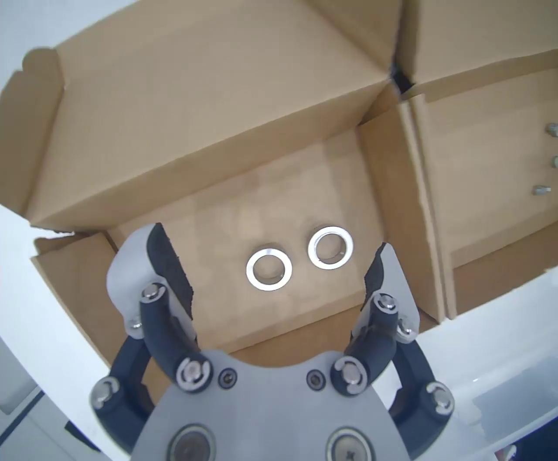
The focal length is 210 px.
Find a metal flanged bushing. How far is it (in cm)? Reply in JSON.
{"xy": [340, 259], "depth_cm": 23.2}
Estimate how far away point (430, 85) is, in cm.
15.0
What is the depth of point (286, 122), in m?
0.157
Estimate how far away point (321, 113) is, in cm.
16.1
